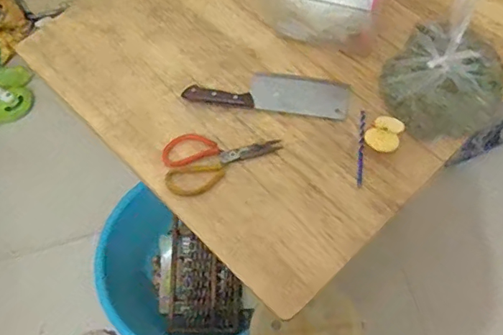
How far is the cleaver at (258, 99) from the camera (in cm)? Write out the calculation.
Edges: (185, 88), (348, 108)
Actual size ≈ 29.7 cm
Size in pixels = √((348 - 185)² + (108 - 88)²) = 164 px
Focal length ≈ 480 px
Distance from the camera = focal length × actual size / size in pixels = 480 × 29.7 / 164 = 86.9 cm
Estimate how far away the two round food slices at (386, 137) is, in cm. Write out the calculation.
Edges: (364, 131), (404, 131)
Actual size ≈ 6.5 cm
Size in pixels = 404 - 364 = 40 px
Distance from the camera = focal length × actual size / size in pixels = 480 × 6.5 / 40 = 78.0 cm
